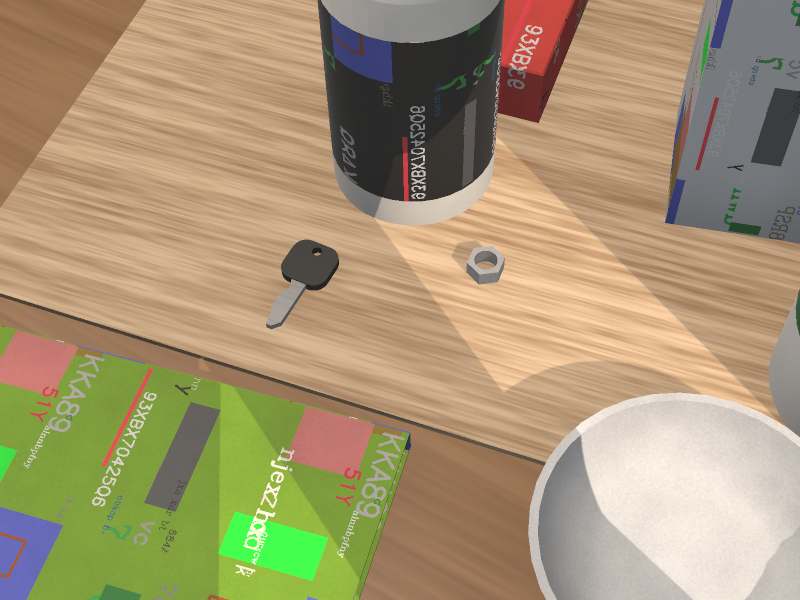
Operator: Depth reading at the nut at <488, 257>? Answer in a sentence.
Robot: Its depth is about 0.472 m.
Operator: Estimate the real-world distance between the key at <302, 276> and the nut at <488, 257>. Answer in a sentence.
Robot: The distance is about 0.072 m.
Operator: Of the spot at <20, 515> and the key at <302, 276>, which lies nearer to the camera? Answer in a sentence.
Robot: The spot at <20, 515> is closer.
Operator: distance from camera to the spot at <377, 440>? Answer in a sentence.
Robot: The spot at <377, 440> sits about 0.420 m away.
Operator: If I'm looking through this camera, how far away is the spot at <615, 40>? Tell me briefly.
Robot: Looks like 0.543 m.
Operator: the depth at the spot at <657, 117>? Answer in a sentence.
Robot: The depth is 0.516 m.
